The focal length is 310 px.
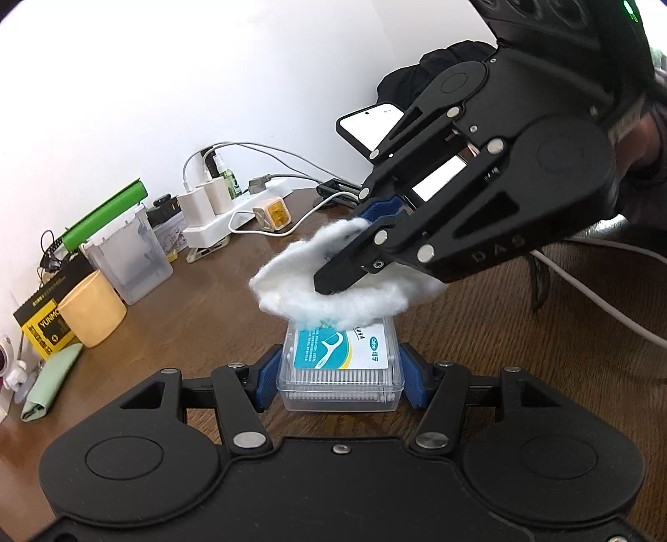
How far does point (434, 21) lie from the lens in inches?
35.86

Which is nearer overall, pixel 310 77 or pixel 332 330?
pixel 332 330

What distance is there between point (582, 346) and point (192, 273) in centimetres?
46.0

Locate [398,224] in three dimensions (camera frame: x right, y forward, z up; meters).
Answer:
(0.025, 0.141, 0.026)

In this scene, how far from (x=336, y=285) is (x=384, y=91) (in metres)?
1.049

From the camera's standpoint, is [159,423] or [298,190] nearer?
[159,423]

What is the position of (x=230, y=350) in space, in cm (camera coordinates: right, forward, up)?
(-9.0, 24.5, -5.5)

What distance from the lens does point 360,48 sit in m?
0.934

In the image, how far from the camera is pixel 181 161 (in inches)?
23.72

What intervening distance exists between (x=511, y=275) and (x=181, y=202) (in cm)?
47.0

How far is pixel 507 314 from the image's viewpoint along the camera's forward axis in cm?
18.3

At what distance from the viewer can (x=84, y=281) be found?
15.31 inches

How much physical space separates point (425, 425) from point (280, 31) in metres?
1.021

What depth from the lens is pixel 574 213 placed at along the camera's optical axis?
0.085 meters

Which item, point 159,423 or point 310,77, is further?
point 310,77

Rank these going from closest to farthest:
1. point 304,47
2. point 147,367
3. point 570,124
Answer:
point 570,124, point 147,367, point 304,47

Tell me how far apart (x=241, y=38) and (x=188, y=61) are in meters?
0.179

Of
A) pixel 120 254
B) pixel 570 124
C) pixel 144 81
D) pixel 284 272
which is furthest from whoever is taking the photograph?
pixel 144 81

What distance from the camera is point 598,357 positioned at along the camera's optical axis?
0.130m

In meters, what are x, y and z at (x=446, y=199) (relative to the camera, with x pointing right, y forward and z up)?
(0.044, 0.125, 0.035)

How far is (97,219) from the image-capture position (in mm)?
359

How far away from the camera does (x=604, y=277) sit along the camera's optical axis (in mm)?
167

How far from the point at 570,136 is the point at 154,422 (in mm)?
162
